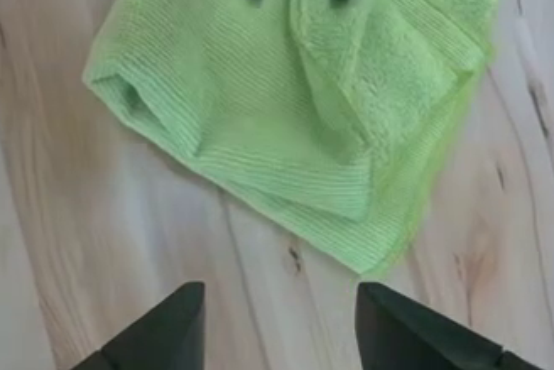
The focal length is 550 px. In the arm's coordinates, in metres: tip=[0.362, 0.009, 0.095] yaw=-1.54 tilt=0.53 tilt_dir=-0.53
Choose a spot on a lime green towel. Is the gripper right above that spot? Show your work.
Lime green towel: pixel (298, 87)
Where the gripper would land: (178, 279)
Gap right in the image ≈ 0.051 m
Gap up in the image ≈ 0.080 m
Image right, in the arm's axes = (cos(yaw), sin(yaw)) = (cos(-1.54), sin(-1.54)) = (0.031, -1.000)
Image up, in the arm's axes = (-sin(yaw), cos(yaw)) = (1.000, 0.031)
Move = gap right · image right + gap up · image up = 0.051 · (0.031, -1.000) + 0.080 · (1.000, 0.031) = (0.082, -0.049) m
New position = tip + move = (0.362, 0.009) + (0.082, -0.049) = (0.444, -0.040) m
Distance to move = √(0.082² + (-0.049)²) = 0.096 m
Lined up (within 0.02 m)? 0.096 ≥ 0.02, so no
